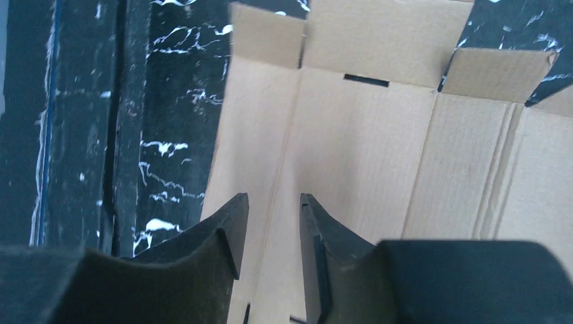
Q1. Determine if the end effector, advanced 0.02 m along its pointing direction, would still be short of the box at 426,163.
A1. Yep

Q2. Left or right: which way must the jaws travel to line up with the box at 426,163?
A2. Confirmed: right.

